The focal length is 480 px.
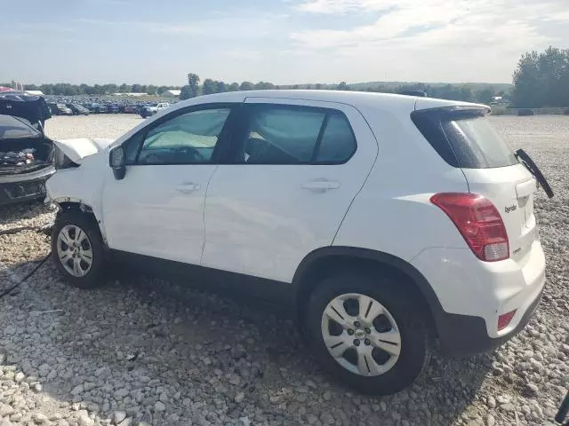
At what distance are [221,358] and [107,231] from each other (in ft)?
5.39

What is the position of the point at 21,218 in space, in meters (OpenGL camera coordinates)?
(-3.80, -0.08, -6.96)

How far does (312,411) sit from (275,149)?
1732 mm

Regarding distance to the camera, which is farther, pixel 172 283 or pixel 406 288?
pixel 172 283

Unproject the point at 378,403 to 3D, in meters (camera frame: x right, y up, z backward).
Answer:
(0.59, -1.21, -3.04)

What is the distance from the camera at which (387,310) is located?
288 cm

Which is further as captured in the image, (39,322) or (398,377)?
(39,322)

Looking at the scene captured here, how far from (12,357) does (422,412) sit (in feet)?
9.38

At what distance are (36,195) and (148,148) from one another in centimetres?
387

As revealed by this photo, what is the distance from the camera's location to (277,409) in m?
2.97

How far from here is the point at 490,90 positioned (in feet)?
228

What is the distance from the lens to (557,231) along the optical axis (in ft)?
21.9

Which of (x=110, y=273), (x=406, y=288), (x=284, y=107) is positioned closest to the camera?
(x=406, y=288)

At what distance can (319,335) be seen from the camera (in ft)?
10.4

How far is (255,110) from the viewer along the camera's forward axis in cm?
353

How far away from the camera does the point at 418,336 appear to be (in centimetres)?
284

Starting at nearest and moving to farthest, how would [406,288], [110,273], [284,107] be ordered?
[406,288] < [284,107] < [110,273]

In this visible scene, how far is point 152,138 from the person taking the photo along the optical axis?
4027mm

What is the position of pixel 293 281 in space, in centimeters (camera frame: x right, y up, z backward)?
(6, -46, -323)

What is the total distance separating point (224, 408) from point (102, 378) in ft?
2.91

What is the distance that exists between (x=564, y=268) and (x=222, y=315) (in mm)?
3838

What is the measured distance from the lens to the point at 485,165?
2.85m
